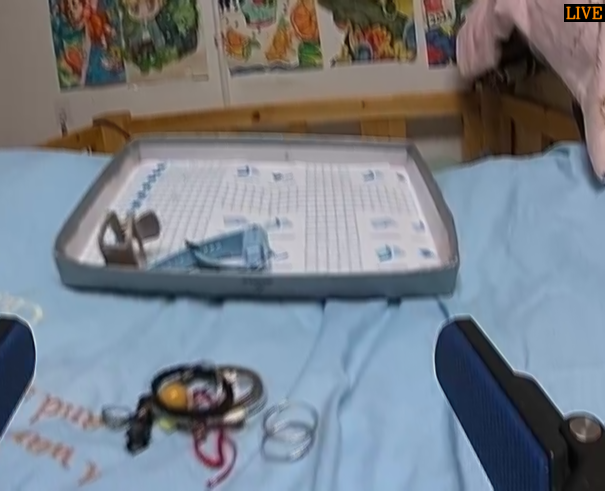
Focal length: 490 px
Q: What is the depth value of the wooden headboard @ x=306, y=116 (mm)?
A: approximately 1236 millimetres
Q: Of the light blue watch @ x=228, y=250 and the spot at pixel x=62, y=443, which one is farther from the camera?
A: the light blue watch @ x=228, y=250
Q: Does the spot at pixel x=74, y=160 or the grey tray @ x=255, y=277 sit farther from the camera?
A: the spot at pixel x=74, y=160
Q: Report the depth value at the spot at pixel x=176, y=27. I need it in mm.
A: approximately 1219 millimetres
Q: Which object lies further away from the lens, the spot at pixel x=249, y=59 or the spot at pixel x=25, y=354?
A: the spot at pixel x=249, y=59
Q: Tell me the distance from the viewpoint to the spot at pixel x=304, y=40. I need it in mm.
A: approximately 1203 millimetres
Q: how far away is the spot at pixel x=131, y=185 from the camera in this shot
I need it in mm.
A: approximately 531 millimetres
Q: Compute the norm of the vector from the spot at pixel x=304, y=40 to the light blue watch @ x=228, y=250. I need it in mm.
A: approximately 950 millimetres
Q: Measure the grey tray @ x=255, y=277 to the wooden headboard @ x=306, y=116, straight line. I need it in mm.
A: approximately 932 millimetres
